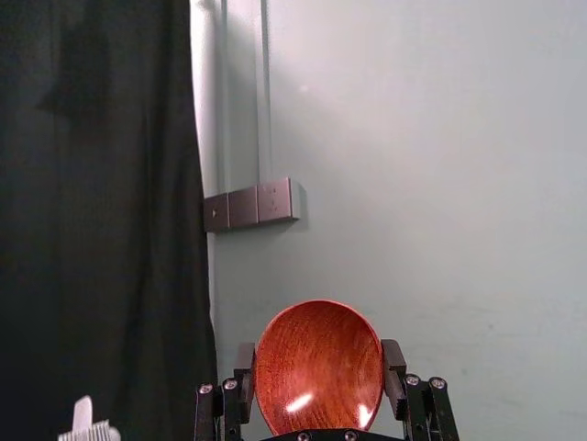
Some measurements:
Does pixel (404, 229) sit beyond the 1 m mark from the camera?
no
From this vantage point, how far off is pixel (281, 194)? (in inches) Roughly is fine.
I'd say 30 in.
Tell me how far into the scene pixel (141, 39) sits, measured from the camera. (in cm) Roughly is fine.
Pixel (141, 39) sits about 86 cm away.
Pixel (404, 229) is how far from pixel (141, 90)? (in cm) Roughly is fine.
The distance is about 67 cm.
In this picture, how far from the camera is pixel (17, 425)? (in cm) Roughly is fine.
64 cm.
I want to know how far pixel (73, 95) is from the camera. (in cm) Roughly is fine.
75 cm.
